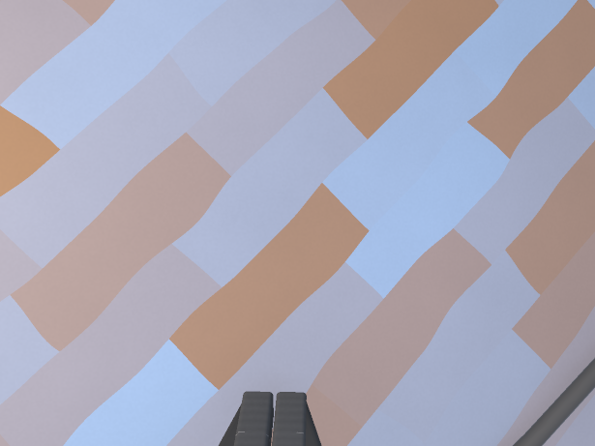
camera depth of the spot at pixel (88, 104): 112 millimetres
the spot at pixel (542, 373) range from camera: 128 millimetres
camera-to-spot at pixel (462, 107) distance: 129 millimetres
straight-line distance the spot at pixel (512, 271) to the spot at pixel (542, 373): 31 millimetres
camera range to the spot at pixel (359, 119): 123 millimetres
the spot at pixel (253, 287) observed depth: 115 millimetres
